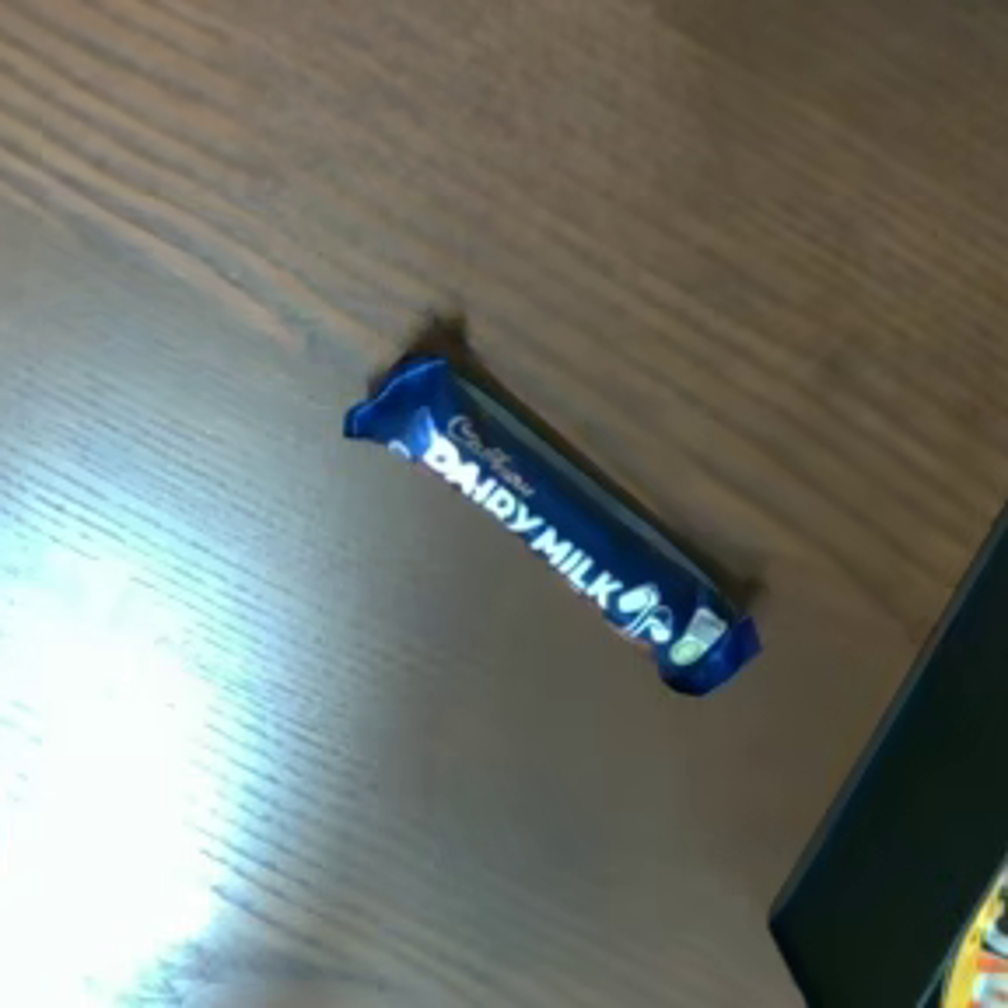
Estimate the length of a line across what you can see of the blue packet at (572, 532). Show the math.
Physical size ≈ 14.1 cm
Opposite edges: (381, 383), (740, 663)
Size in the image = √((740 - 381)² + (663 - 383)²) = 455 px
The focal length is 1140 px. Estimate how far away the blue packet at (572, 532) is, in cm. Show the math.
Depth = focal length × physical size / size in the image = 1140 × 14.1 / 455 = 35.3 cm
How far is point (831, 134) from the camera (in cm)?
35.9
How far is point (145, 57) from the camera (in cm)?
34.3
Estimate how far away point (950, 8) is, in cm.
35.7
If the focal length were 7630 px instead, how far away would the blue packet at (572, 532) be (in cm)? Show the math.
Depth = focal length × physical size / size in the image = 7630 × 14.1 / 455 = 236.4 cm
